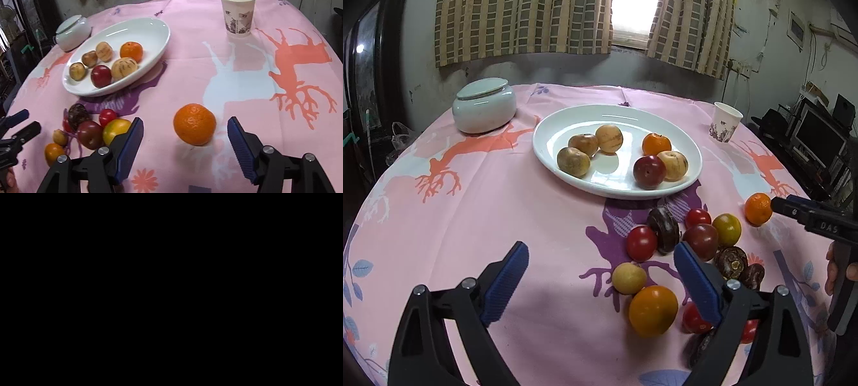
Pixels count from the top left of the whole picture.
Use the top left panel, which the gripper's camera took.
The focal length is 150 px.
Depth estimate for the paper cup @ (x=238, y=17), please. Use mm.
About 255 millimetres.
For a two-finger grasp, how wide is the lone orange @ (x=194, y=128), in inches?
Maybe 1.8 inches.
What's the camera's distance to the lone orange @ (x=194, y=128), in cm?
I'd say 14.4 centimetres.
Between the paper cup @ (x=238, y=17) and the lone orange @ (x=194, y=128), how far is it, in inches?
Roughly 8.5 inches in a straight line.
